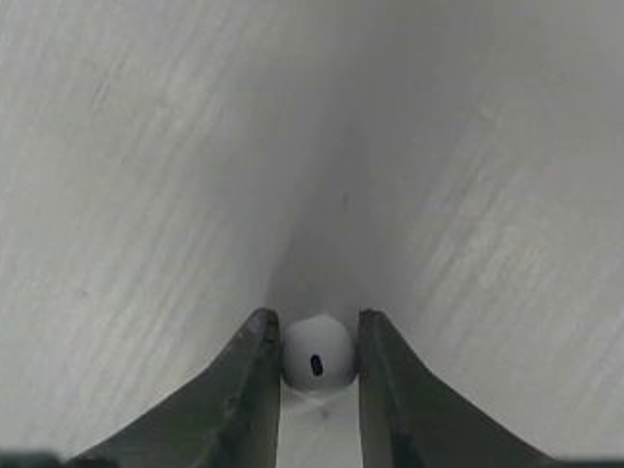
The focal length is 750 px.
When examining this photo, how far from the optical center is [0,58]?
0.460ft

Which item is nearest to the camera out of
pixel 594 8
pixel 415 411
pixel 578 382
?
pixel 415 411

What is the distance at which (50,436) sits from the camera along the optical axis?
0.530 ft

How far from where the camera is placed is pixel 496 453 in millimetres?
78

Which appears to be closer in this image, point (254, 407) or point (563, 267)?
point (254, 407)

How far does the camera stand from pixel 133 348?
0.16m

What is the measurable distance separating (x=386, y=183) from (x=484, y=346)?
0.132 feet

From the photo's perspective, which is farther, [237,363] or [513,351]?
[513,351]

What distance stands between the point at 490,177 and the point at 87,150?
0.256 feet

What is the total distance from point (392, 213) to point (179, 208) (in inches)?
1.65

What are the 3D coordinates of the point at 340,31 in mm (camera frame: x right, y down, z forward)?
(5, -37, 138)

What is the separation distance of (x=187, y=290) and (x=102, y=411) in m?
0.03

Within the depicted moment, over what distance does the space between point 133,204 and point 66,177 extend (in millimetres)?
14

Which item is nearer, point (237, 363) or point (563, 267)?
point (237, 363)

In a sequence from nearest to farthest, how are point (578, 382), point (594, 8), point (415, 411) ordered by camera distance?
point (415, 411)
point (594, 8)
point (578, 382)

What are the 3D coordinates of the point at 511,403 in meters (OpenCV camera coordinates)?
(0.042, 0.036, 0.158)

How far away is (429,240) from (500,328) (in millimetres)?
24

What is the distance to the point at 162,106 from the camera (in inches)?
5.59

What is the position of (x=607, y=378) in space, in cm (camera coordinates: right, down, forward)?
(6.2, 3.1, 15.6)

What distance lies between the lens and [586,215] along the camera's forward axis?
14.6cm

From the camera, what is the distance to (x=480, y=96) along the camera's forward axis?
0.460 feet

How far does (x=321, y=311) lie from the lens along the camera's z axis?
0.15 meters

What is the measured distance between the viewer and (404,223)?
147 mm
